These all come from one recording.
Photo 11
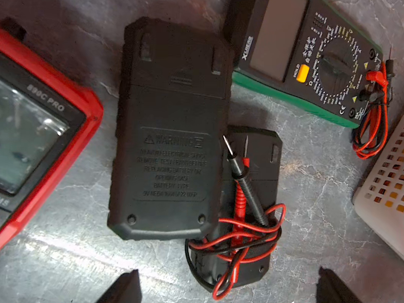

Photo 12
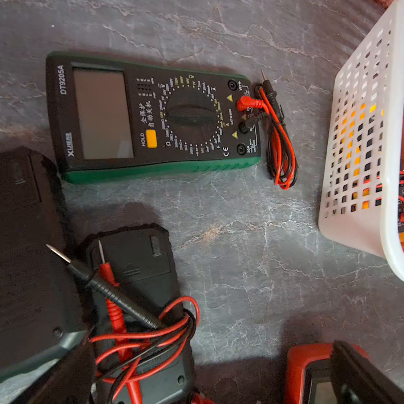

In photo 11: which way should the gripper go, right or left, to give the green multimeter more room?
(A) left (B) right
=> A
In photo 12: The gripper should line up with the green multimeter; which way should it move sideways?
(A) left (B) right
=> A
